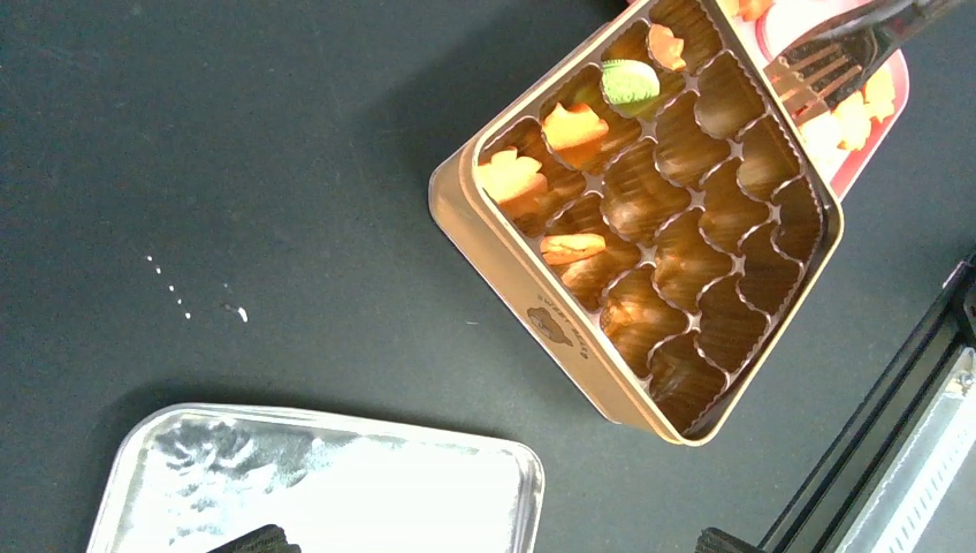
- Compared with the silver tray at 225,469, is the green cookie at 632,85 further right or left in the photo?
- right
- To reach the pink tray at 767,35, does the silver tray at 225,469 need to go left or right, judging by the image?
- right
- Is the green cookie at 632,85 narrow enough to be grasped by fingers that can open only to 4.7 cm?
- yes
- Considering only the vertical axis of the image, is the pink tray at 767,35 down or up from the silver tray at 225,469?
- up
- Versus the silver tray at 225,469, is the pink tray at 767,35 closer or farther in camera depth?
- farther
